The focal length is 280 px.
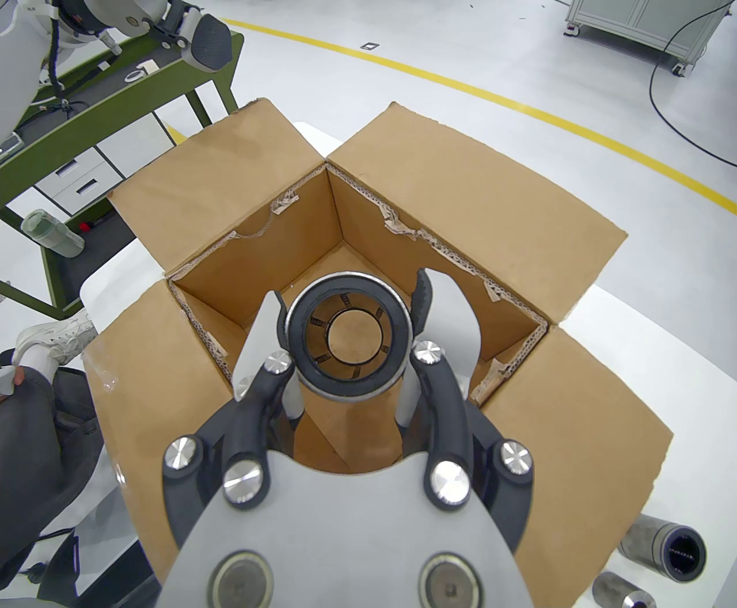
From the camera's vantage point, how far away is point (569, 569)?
0.505 feet

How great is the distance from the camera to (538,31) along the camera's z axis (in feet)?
6.33

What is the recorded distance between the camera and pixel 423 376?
78mm

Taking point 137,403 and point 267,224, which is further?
point 267,224

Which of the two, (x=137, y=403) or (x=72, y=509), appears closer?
(x=137, y=403)

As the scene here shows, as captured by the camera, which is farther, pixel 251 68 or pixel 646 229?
pixel 251 68

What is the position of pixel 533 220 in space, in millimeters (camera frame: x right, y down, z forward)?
(165, -68, 250)

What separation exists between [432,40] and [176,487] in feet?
9.53

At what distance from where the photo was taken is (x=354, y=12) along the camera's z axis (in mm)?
2448

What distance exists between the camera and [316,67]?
2.04 metres

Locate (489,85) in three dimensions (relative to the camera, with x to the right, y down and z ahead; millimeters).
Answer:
(852, -1348, 1680)

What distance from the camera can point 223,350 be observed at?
0.25m

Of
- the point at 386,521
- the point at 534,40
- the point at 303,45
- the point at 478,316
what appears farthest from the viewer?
the point at 303,45

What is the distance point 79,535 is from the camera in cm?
51.7

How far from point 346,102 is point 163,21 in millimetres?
1863

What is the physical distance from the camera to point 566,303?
0.723 ft

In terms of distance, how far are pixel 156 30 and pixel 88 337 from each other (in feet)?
1.96

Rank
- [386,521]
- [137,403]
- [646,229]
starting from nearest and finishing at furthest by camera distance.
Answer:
1. [386,521]
2. [137,403]
3. [646,229]

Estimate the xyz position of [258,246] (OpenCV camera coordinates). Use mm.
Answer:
(-125, -59, 342)

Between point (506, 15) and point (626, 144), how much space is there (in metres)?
1.76

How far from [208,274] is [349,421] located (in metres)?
0.25

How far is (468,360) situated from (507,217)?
22.2 centimetres

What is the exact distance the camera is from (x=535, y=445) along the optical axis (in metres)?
0.18
